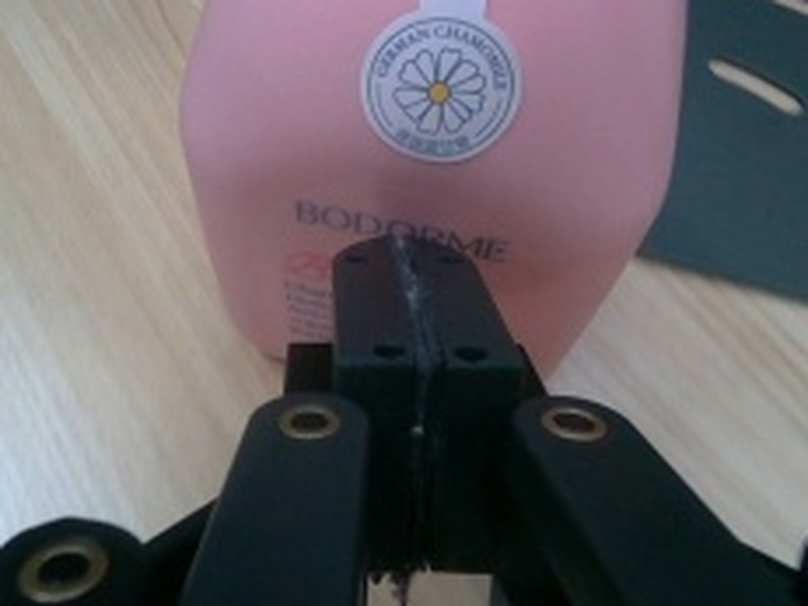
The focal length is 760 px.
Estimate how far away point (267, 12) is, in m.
0.089
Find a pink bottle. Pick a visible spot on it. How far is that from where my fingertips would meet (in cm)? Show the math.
Where the fingertips would meet: pixel (380, 313), depth ~ 11.2 cm
Pink bottle: pixel (431, 85), depth ~ 8.7 cm
Ahead = object depth - fingertip depth = 8.7 - 11.2 = -2.5 cm
Right of the fingertips ~ 0.4 cm
Down from the fingertips ~ -2.8 cm
Straight-line distance = sqrt(ahead**2 + right**2 + down**2) = sqrt((-2.5)**2 + 0.4**2 + (-2.8)**2) = 3.8 cm
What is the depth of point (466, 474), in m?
0.079
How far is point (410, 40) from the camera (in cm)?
8.6
